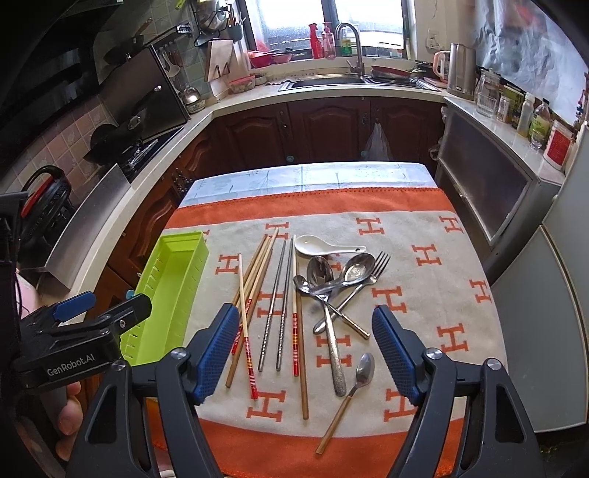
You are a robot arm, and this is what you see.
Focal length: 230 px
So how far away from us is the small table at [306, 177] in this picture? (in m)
It's about 0.528 meters away.

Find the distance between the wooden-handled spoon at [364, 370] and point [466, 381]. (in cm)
Roughly 21.8 centimeters in a straight line.

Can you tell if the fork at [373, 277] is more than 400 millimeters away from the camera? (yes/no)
no

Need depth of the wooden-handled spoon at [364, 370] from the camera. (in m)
It's 0.254 meters away.

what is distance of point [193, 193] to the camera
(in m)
Estimated at 0.568 meters.

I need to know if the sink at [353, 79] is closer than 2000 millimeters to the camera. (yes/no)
yes

